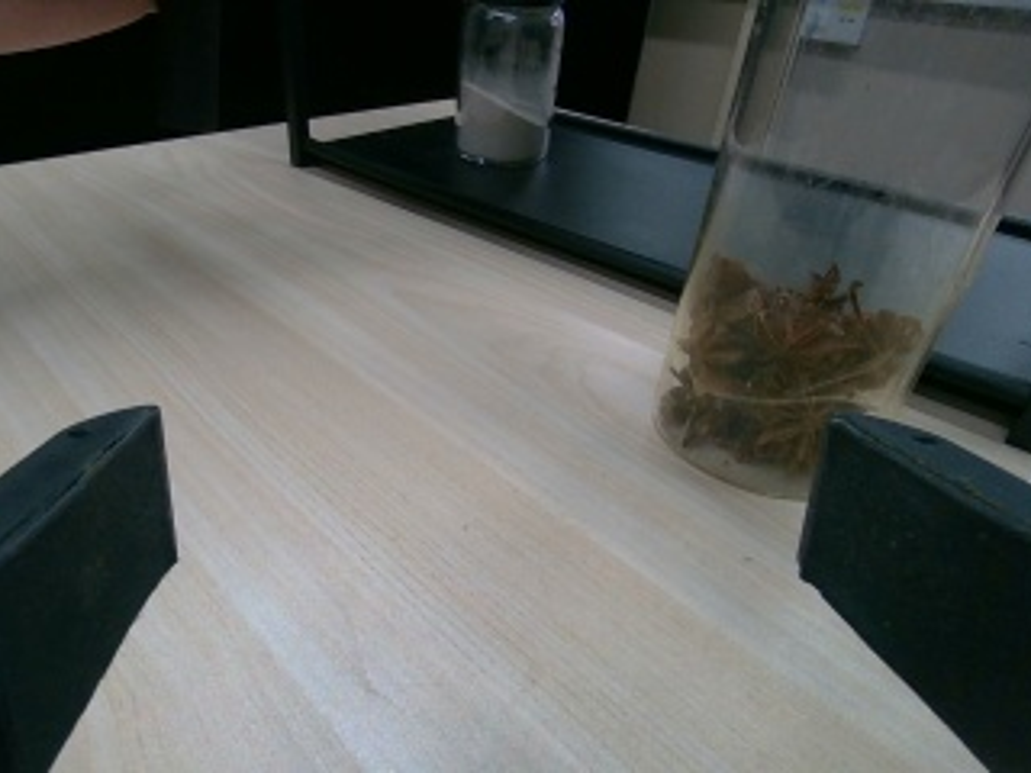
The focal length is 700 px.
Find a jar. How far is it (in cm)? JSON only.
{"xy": [501, 143], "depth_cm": 41.8}
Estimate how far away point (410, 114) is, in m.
0.563
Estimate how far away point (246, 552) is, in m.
0.174
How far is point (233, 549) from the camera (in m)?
0.174
